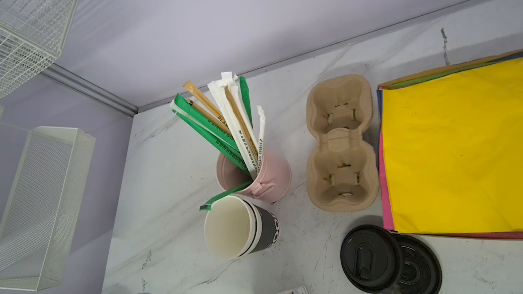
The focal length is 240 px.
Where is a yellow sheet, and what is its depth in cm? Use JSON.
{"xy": [492, 145], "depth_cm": 29.0}
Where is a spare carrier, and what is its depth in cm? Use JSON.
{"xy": [343, 142], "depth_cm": 37.7}
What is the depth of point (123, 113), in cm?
79.8
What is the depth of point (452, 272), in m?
0.319
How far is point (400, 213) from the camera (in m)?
0.315
